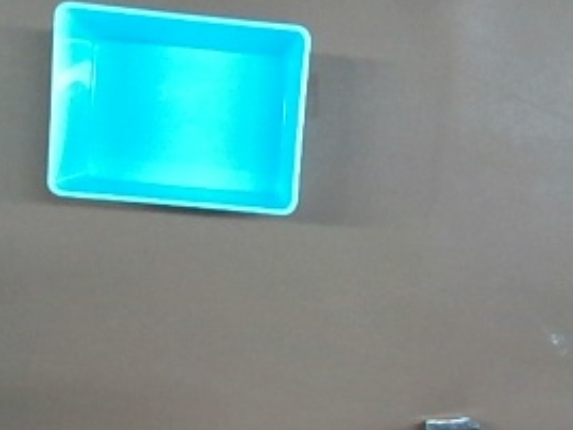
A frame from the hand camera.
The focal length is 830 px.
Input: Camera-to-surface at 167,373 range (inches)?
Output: 22.1 inches
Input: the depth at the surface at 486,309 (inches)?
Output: 22.4 inches
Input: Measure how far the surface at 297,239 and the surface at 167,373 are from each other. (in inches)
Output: 5.0 inches
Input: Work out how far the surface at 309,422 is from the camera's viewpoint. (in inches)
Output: 22.4 inches
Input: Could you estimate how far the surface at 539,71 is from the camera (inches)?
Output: 22.1 inches
